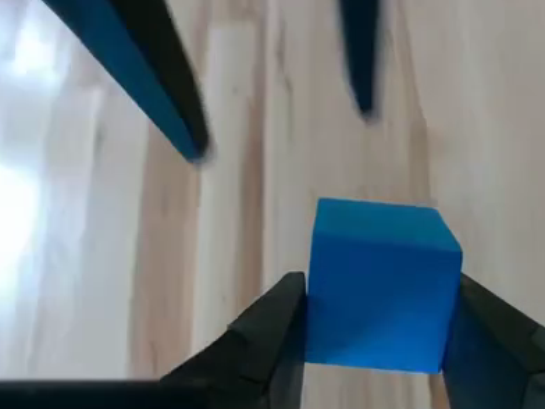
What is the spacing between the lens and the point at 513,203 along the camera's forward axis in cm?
22.1

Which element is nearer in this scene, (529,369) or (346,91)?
(529,369)

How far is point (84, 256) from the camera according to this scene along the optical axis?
0.314 meters

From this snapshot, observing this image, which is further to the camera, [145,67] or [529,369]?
[145,67]

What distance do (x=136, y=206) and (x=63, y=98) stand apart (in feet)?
0.407

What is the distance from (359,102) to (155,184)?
23.2 cm

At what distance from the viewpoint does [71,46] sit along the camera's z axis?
0.386 m

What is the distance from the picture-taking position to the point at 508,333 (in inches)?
2.70

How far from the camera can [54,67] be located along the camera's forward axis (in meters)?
0.385

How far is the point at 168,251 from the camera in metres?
0.291

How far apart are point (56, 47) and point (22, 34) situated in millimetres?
46

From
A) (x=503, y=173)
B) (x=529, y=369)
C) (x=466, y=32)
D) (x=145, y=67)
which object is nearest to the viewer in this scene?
(x=529, y=369)

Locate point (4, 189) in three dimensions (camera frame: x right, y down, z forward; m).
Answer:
(-0.197, -0.010, 0.361)

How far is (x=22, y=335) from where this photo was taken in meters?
0.312

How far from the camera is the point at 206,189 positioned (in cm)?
29.5

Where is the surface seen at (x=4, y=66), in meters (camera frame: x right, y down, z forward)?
(-0.221, -0.115, 0.408)

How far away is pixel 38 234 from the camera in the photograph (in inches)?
13.20

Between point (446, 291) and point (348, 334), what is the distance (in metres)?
0.022

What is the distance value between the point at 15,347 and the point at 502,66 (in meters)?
0.350

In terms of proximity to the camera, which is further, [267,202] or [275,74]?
[275,74]

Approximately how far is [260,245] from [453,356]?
19.0 cm

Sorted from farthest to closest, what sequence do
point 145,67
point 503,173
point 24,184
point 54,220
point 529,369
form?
point 24,184 > point 54,220 > point 503,173 > point 145,67 > point 529,369

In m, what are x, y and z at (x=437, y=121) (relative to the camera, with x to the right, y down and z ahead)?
(0.095, -0.048, 0.251)
